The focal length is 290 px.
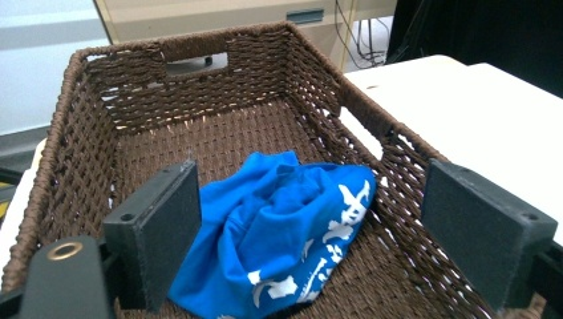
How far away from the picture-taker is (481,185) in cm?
7.6

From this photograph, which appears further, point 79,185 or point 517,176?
point 517,176

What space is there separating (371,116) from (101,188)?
0.888ft

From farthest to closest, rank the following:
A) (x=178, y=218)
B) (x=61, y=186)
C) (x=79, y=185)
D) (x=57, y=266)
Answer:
1. (x=79, y=185)
2. (x=61, y=186)
3. (x=178, y=218)
4. (x=57, y=266)

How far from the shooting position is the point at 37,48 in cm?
110.2

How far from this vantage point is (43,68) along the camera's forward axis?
3.759 ft

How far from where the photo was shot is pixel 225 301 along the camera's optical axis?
0.689ft

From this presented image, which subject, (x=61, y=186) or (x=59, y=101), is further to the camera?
(x=59, y=101)

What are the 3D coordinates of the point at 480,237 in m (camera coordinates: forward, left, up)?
(0.072, -0.050, -0.020)

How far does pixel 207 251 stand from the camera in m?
0.219

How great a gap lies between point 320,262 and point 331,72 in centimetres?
19.7

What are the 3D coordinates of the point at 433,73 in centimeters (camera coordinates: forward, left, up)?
(54.7, -29.0, 16.4)

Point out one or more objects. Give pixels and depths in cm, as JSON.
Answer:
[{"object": "blue garment", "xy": [286, 233], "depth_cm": 19.9}]

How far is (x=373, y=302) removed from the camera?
0.240 meters

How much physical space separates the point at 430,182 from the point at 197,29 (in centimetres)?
142.5

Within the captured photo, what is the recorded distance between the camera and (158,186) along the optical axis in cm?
7.8

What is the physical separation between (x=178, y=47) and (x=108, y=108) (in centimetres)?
11.8

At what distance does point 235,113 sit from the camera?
1.393 ft
